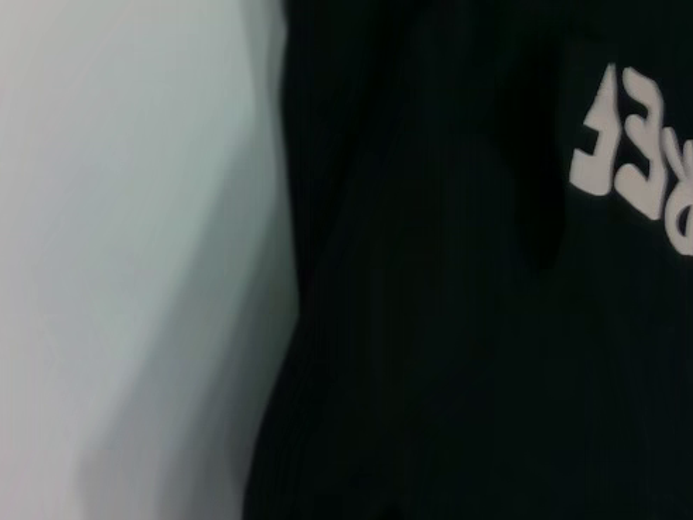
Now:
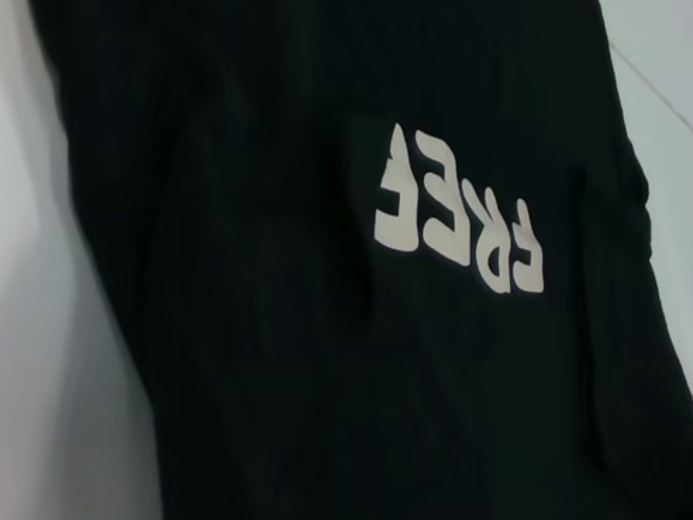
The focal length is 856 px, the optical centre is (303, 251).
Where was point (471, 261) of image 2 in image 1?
[660, 216]
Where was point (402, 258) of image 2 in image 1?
[591, 202]
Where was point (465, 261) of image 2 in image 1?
[654, 215]
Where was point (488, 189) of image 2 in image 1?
[689, 141]
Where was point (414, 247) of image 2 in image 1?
[605, 192]
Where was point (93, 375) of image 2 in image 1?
[282, 272]
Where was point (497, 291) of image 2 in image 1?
[681, 252]
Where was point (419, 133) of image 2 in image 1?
[630, 69]
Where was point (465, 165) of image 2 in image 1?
[672, 112]
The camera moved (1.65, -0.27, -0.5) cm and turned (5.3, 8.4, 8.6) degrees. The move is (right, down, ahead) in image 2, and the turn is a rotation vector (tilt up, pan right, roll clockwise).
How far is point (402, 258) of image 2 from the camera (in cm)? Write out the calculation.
Match in image 1: (591, 202)
Lens distortion: small
With the camera's turn undone = (591, 202) rotated by (-5.3, -8.4, -8.6) degrees = (452, 250)
Disparity in x = 452 - 402 = 50 px
Pixels from centre = 452 - 303 = 149 px
Depth = (focal length × move right - pixels from centre × move ahead) / disparity = (856 × 1.65 - 149 × (-0.5)) / 50 = (1412.4 - (-74.5)) / 50 = 1486.9 / 50 = 29.7 cm
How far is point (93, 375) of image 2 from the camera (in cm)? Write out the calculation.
Match in image 1: (282, 272)
Lens distortion: small
With the camera's turn undone = (282, 272) rotated by (-5.3, -8.4, -8.6) degrees = (164, 365)
Disparity in x = 164 - 93 = 71 px
Pixels from centre = 164 - 303 = -139 px
Depth = (focal length × move right - pixels from centre × move ahead) / disparity = (856 × 1.65 - (-139) × (-0.5)) / 71 = (1412.4 - 69.5) / 71 = 1342.9 / 71 = 18.9 cm
